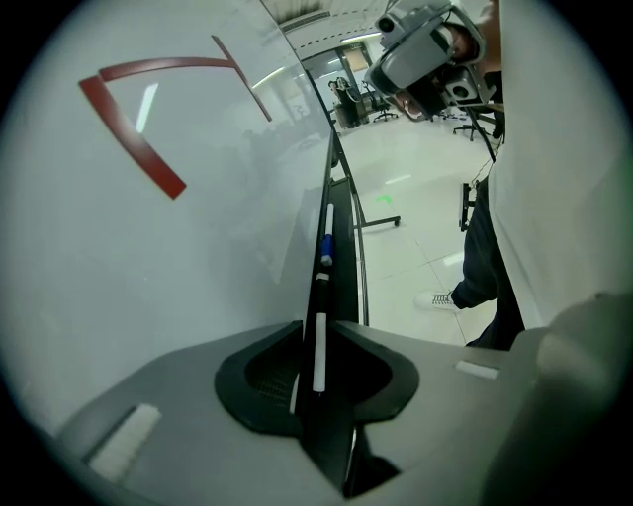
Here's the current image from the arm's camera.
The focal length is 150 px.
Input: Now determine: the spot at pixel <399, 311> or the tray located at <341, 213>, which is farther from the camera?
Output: The spot at pixel <399, 311>
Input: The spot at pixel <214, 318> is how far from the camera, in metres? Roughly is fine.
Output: 0.06 m
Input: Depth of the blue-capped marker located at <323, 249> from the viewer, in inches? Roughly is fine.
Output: 7 in
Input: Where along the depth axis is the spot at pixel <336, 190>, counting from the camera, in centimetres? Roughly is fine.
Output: 26 cm
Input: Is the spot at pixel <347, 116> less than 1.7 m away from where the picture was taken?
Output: No
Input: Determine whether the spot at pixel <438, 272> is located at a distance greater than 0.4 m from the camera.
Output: Yes
